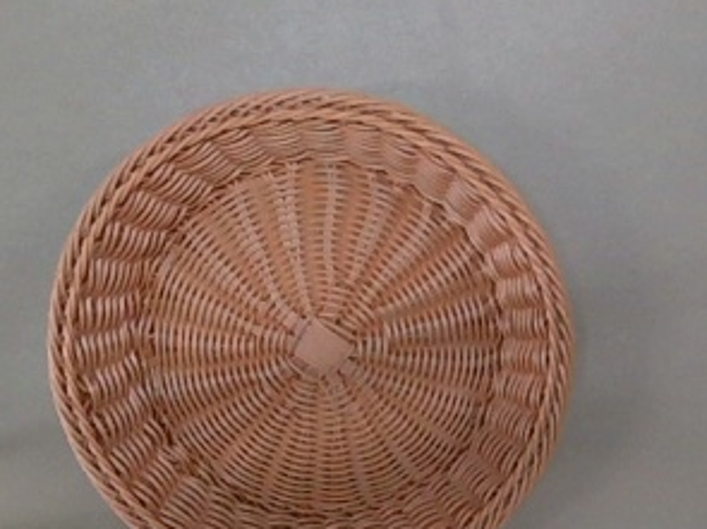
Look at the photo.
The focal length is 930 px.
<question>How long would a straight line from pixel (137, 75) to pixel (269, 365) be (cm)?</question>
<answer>roughly 18.5cm</answer>
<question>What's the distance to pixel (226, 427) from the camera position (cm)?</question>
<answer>It's about 57.7cm away.</answer>
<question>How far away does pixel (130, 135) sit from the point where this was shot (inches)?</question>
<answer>22.5in from the camera.</answer>
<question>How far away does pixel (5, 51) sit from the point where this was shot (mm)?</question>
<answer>571mm.</answer>
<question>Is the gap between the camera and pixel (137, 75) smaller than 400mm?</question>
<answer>No</answer>
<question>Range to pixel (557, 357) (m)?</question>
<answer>Its depth is about 0.514m.</answer>
